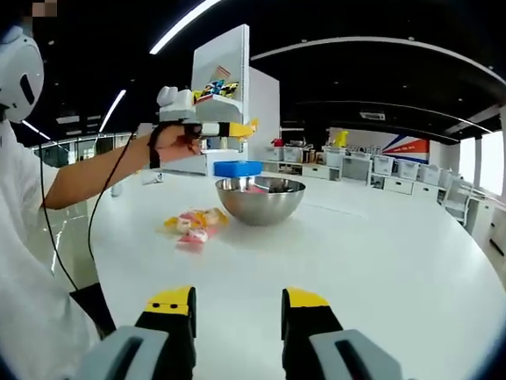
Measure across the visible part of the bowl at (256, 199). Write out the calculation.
Real size ≈ 15.7 cm
Opposite edges: (221, 200), (300, 200)
Apparent size = 300 − 221 = 79 px
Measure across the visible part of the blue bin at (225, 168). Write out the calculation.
Real size ≈ 31.5 cm
Opposite edges: (214, 169), (261, 169)
Apparent size = 261 − 214 = 47 px
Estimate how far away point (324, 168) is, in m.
2.308
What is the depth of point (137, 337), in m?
0.045
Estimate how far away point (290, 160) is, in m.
2.733
